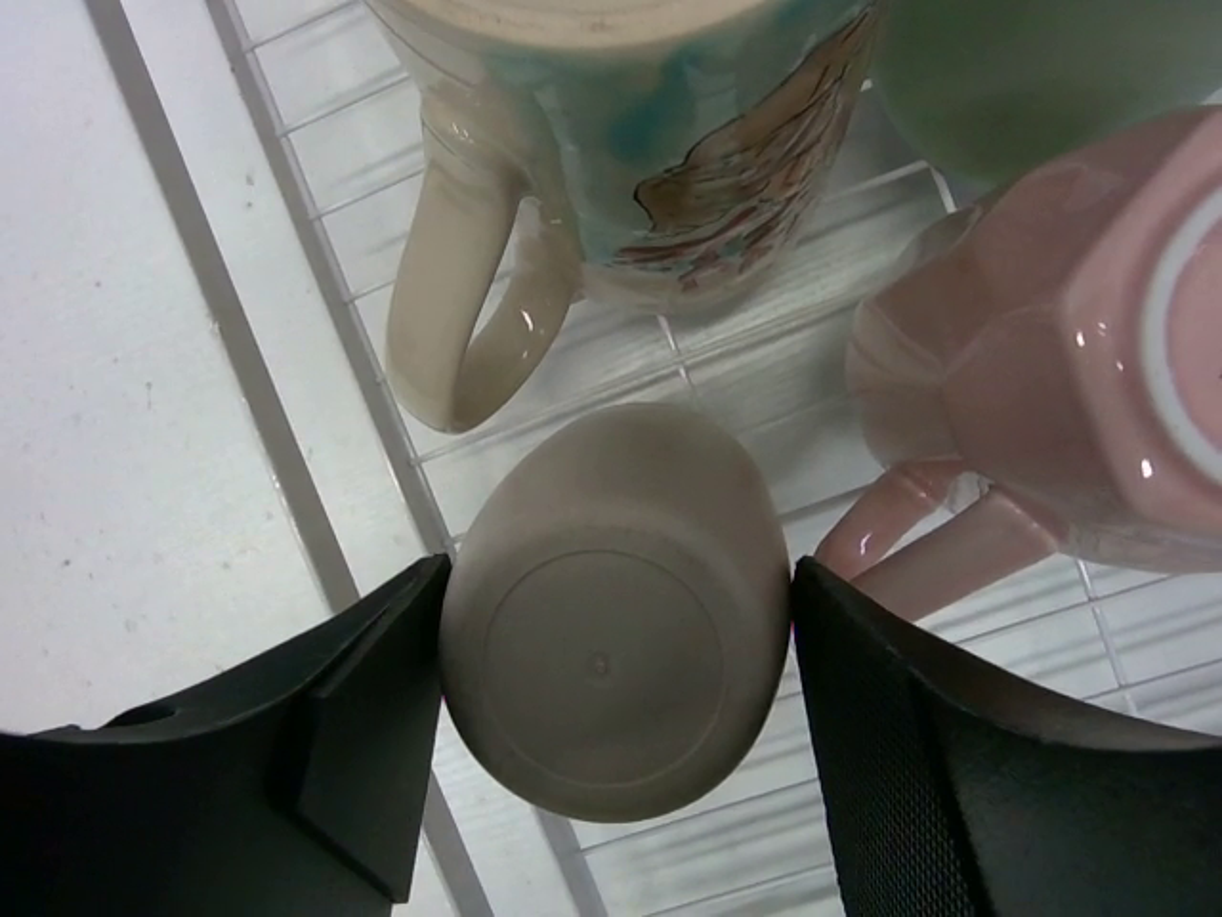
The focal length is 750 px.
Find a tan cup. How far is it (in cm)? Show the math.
Position in the image: (611, 698)
Edge pixels: (443, 613), (787, 613)
Apparent size = 787 - 443 = 344 px
Real size ≈ 5.5 cm
Distance = focal length * real size / apparent size = 750 * 5.5 / 344 = 12.0 cm
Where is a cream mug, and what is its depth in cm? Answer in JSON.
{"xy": [631, 115], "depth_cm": 8.7}
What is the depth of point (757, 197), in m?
0.13
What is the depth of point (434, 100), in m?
0.10
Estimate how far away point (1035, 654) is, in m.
0.26
